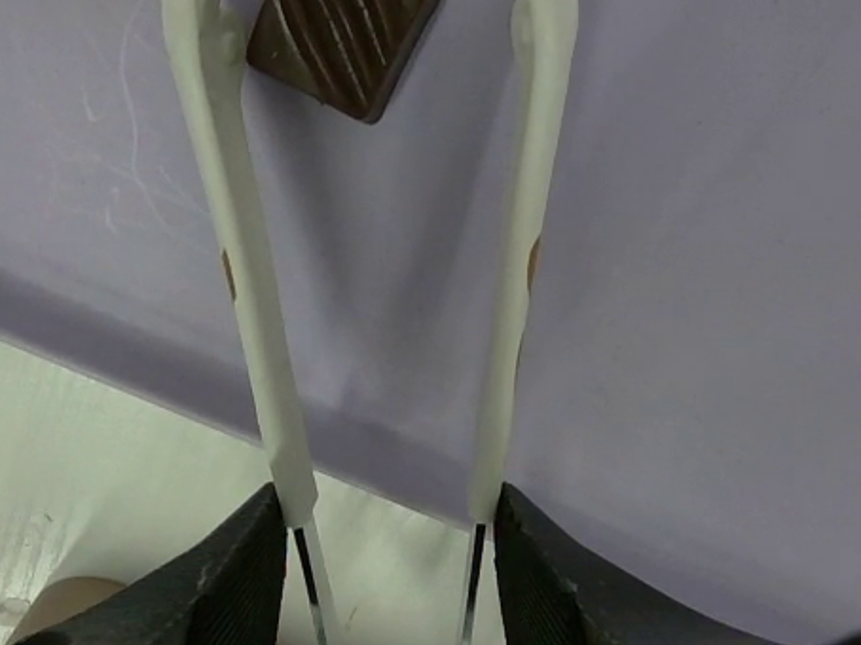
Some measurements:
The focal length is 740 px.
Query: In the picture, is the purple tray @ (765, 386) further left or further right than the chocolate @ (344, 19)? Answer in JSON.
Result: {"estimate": "right"}
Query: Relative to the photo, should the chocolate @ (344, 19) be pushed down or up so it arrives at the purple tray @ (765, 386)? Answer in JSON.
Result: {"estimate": "down"}
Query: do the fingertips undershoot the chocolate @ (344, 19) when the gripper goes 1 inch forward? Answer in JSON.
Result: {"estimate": true}
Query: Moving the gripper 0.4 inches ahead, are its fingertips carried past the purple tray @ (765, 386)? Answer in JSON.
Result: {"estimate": false}
